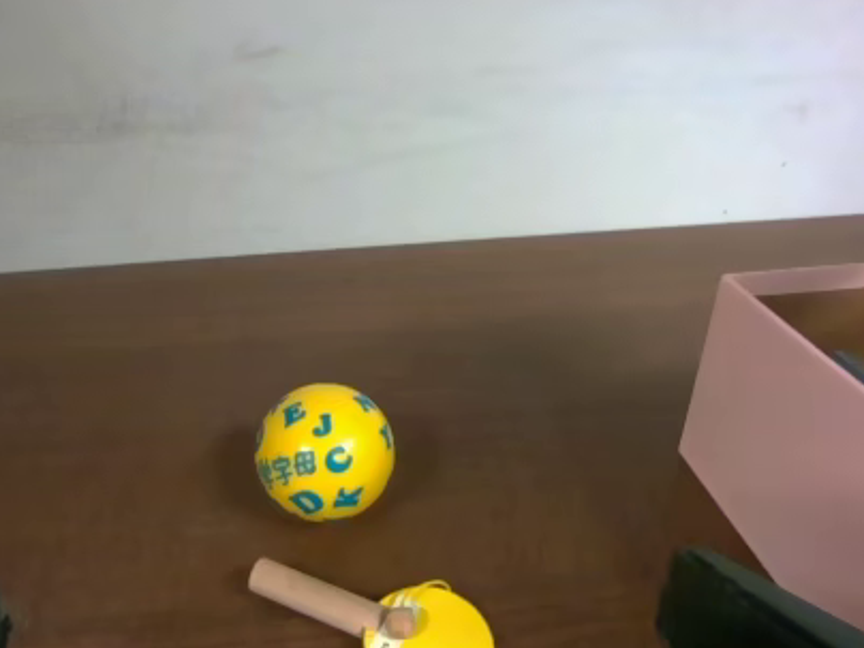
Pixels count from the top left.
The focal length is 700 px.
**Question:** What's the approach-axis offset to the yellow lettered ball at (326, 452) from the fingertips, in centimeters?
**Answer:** 17.9 cm

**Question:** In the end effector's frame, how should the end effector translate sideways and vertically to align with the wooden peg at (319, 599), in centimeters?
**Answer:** 0.7 cm to the left, 14.6 cm down

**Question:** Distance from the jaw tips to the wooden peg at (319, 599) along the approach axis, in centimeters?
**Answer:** 13.6 cm

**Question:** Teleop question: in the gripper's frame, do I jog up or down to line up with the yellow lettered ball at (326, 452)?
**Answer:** down

